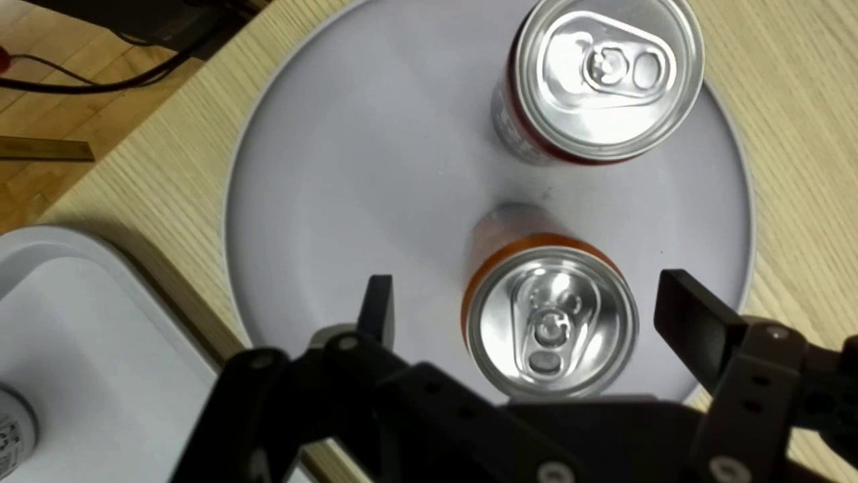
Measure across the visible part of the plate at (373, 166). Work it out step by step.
Real span ≈ 26.3 cm
Opposite edges: (241, 140), (752, 256)
Span in pixels = √((752 - 241)² + (256 - 140)²) = 524 px
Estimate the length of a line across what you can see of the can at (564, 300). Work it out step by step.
Real span ≈ 5.4 cm
Opposite edges: (462, 300), (633, 300)
Span in pixels = 633 - 462 = 171 px
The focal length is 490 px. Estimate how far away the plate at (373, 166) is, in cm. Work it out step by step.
Distance = focal length × real span / span in pixels = 490 × 26.3 / 524 = 24.6 cm
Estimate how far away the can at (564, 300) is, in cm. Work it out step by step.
Distance = focal length × real span / span in pixels = 490 × 5.4 / 171 = 15.5 cm
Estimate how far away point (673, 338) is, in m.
0.151
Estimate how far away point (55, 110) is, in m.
1.030
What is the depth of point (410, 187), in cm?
25.7
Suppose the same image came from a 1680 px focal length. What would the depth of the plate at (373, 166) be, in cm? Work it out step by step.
Distance = focal length × real span / span in pixels = 1680 × 26.3 / 524 = 84.3 cm
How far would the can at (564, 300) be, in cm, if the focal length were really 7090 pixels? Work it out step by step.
Distance = focal length × real span / span in pixels = 7090 × 5.4 / 171 = 223.9 cm
